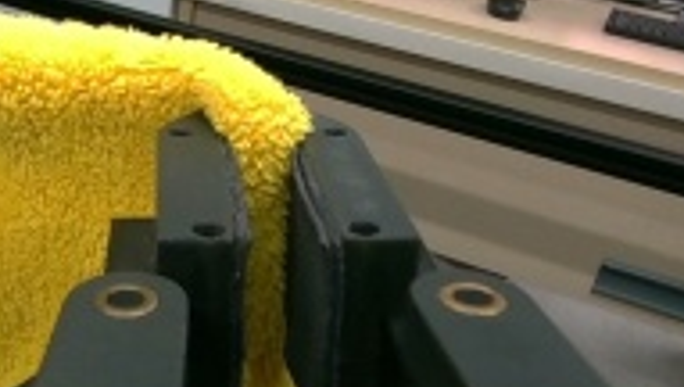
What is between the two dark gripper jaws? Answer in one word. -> Cloth
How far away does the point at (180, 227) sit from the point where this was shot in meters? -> approx. 0.08 metres
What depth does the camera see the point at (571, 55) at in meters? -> approx. 1.25 metres
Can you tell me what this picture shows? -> A dark two-jawed gripper has a fluffy yellow cloth between its jaws, with a blurry light-coloured surface and some dark items in the background.
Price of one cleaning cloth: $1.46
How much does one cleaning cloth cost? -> One cleaning cloth costs $1.46.
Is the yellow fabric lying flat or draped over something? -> It is draped over the gripper's left jaw.
